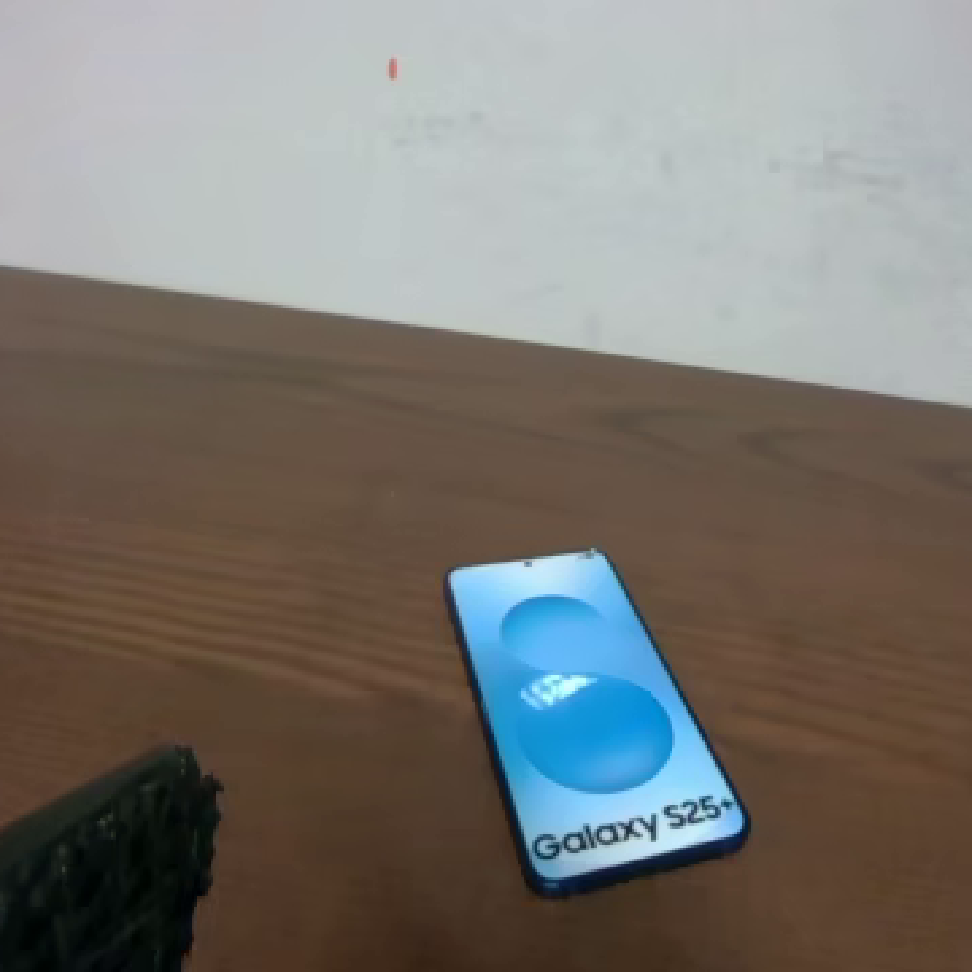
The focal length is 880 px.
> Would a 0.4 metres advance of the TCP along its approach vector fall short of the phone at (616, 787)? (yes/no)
No.
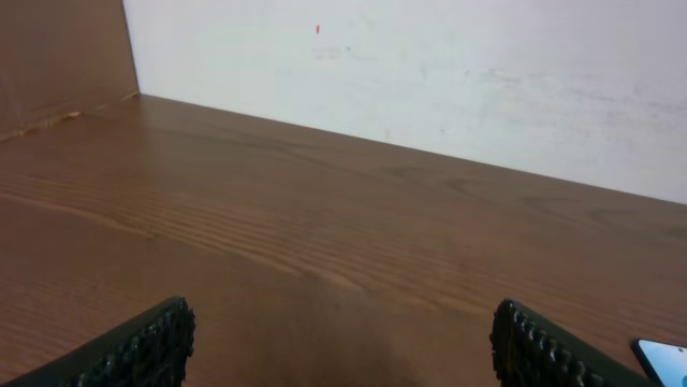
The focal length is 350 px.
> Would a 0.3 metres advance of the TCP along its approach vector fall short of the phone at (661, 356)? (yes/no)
No.
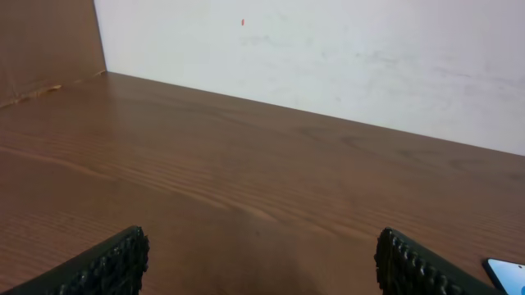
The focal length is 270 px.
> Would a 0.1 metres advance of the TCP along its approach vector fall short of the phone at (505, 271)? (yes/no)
Yes.
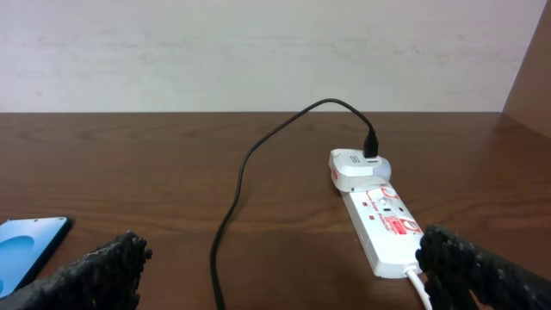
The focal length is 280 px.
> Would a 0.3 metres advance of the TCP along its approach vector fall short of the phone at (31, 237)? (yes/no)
No.
